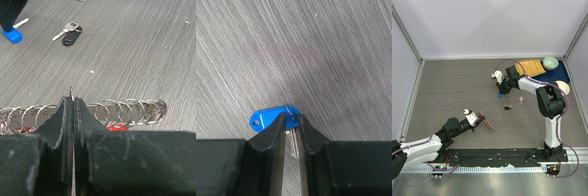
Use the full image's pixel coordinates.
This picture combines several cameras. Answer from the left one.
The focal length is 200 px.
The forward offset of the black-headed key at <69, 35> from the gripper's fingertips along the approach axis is 191mm.
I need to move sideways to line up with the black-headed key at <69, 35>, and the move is 9mm to the left.
